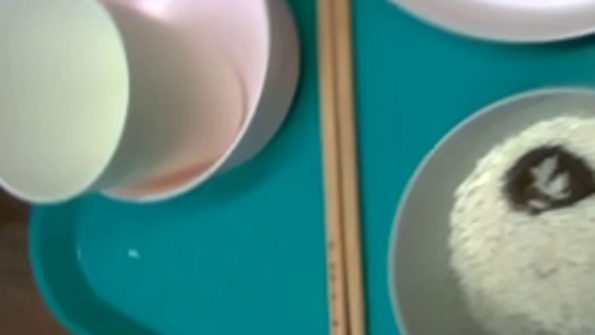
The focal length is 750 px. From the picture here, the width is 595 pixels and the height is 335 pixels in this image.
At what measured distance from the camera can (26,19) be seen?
0.932 ft

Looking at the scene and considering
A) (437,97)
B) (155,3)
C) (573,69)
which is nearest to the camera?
(573,69)

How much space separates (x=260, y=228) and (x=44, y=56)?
0.376 feet

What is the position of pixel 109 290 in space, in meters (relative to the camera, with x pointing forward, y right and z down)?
(0.381, -0.088, 0.060)

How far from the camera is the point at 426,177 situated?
265 mm

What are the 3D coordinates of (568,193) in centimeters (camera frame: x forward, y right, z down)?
(25.6, 9.8, 0.9)

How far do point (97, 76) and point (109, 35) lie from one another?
0.01 meters

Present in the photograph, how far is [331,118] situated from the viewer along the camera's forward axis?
0.32 m

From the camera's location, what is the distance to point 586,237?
0.26 metres

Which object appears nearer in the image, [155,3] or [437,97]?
[437,97]

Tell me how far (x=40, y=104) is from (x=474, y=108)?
0.528 ft

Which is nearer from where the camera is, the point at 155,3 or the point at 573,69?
the point at 573,69

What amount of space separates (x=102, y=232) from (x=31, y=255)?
3.4 centimetres

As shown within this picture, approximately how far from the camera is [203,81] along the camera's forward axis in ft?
0.99

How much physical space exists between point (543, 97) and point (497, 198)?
4.1 cm

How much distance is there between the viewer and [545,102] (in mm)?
248

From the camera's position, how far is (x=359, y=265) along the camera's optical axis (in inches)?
12.33

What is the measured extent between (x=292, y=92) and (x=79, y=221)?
0.14 meters

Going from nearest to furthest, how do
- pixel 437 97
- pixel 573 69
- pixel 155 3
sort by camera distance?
pixel 573 69, pixel 437 97, pixel 155 3

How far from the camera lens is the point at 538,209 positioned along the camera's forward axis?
262 mm

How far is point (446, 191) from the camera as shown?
266mm

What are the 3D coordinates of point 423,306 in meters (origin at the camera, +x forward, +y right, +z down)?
(0.266, 0.047, 0.050)
